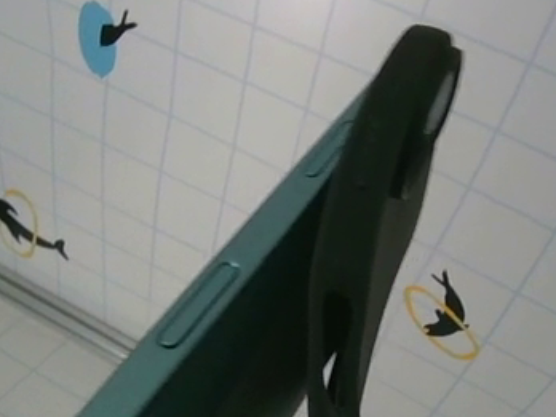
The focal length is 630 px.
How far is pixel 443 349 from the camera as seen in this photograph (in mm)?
668

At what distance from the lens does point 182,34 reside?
62.3 centimetres

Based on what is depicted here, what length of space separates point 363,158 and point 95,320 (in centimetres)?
91.2

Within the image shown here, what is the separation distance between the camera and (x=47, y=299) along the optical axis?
97.1cm

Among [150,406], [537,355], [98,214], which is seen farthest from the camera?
[98,214]

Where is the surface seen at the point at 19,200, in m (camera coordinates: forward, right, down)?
(0.888, -0.350, -0.009)

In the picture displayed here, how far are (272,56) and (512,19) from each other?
21.5 cm

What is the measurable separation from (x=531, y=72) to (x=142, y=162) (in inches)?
17.18

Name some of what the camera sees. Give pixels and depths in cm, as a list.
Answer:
- phone case [377, 210]: 10.4 cm

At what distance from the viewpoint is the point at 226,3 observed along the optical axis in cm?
58.3

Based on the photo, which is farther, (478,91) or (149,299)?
(149,299)

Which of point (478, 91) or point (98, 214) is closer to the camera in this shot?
point (478, 91)

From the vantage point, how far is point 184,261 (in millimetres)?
795

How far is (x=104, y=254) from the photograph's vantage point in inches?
34.01

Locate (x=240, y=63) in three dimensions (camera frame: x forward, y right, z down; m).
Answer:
(0.607, -0.034, -0.135)

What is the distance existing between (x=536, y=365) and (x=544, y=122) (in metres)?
0.27

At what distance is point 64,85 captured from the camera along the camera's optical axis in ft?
2.41

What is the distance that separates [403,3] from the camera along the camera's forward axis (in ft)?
1.65
